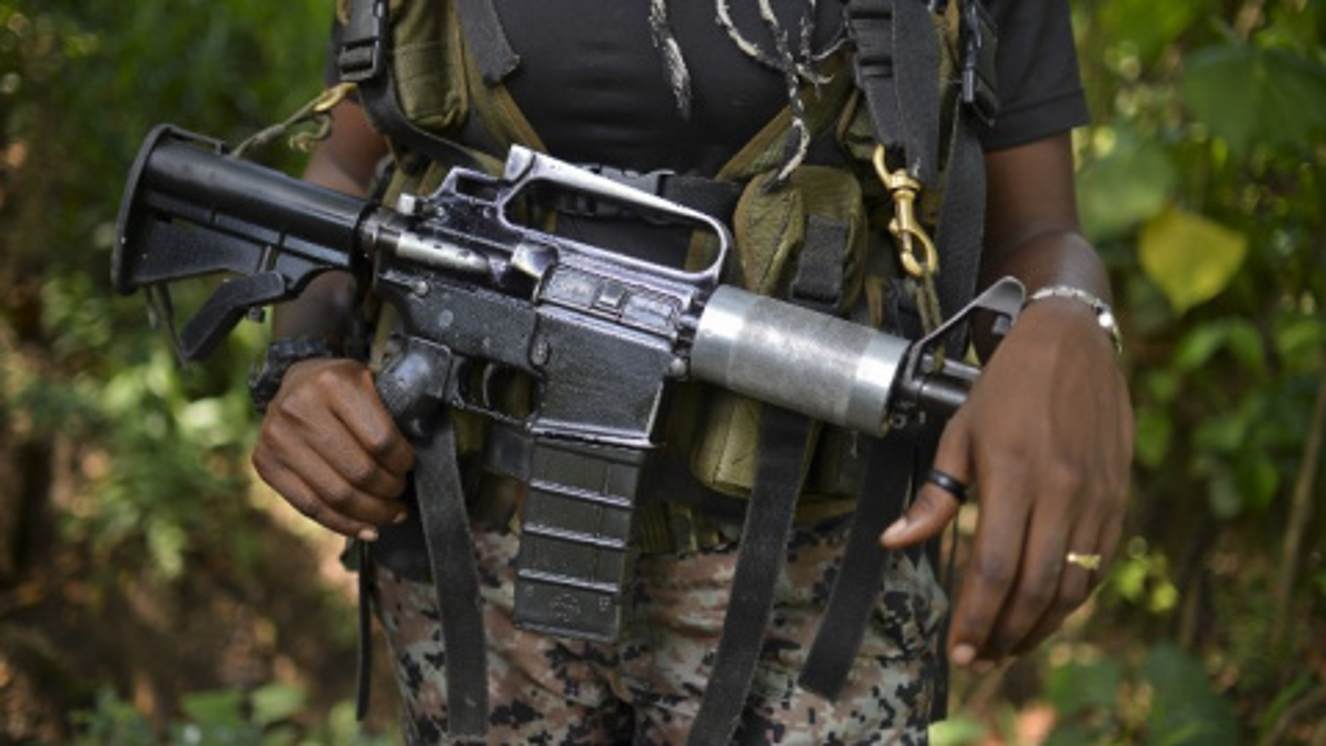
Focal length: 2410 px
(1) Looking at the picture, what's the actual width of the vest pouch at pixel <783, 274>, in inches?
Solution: 3.1 in
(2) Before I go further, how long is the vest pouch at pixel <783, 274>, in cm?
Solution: 23.6 cm
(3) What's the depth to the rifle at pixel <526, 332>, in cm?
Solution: 170.9 cm
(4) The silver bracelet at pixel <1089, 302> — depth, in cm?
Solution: 159.8 cm
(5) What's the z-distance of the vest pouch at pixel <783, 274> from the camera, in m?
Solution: 1.699 m
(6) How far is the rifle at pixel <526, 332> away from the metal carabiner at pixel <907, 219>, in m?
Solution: 0.282 m
